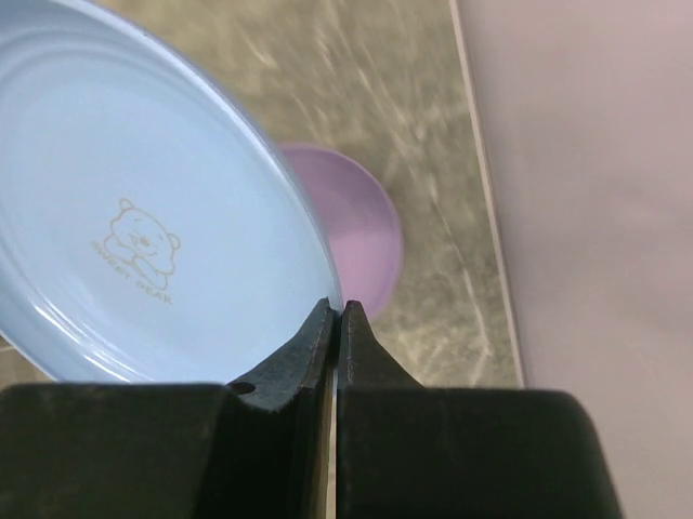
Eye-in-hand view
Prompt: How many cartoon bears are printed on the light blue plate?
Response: One

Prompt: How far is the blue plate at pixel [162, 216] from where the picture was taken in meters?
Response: 0.164 metres

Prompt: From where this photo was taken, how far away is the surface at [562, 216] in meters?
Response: 0.405 metres

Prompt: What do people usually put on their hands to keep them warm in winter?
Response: Gloves or mittens

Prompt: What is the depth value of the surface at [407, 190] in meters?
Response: 0.457 metres

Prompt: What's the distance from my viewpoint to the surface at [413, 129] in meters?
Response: 0.457 metres

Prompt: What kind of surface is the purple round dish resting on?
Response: A marbled, brownish-grey surface

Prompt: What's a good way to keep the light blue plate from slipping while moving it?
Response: Grip the rim firmly and move slowly

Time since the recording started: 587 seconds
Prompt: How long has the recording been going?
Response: 587 seconds

